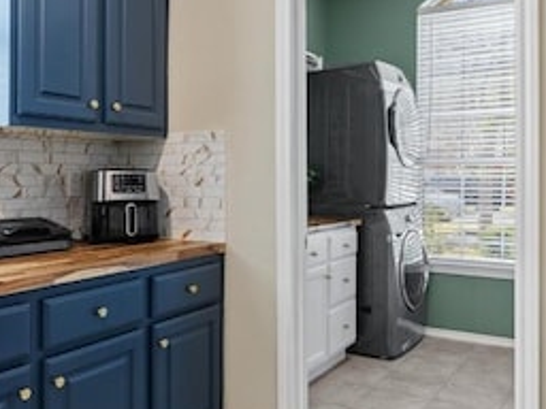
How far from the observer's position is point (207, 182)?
8.50 feet

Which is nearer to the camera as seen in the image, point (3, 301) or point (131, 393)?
point (3, 301)

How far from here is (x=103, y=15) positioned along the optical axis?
2.33m

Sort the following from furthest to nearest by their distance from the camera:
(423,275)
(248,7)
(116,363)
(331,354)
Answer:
(423,275)
(331,354)
(248,7)
(116,363)

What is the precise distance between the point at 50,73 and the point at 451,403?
8.30ft

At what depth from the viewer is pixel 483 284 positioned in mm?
4216

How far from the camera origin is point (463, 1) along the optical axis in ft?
13.9

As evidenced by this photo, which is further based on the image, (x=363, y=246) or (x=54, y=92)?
(x=363, y=246)

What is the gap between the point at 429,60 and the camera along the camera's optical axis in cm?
437

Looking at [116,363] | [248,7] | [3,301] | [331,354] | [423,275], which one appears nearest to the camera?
[3,301]

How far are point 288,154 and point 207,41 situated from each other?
647 mm

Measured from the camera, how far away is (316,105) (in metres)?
4.04

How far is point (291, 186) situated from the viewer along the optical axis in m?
2.39

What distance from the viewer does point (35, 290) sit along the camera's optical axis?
69.4 inches

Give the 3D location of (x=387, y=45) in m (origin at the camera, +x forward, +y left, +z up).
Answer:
(4.54, -0.88, 1.24)

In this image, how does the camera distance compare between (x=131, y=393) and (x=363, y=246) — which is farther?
(x=363, y=246)

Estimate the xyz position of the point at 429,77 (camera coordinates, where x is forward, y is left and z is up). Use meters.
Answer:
(4.38, -1.17, 0.95)

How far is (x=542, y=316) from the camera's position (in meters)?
1.91

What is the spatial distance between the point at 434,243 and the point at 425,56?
4.60 feet

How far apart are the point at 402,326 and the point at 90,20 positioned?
9.09ft

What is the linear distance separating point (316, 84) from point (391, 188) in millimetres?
881

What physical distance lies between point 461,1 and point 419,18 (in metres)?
0.32

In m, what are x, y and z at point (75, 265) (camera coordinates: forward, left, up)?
(1.91, 0.64, -0.19)
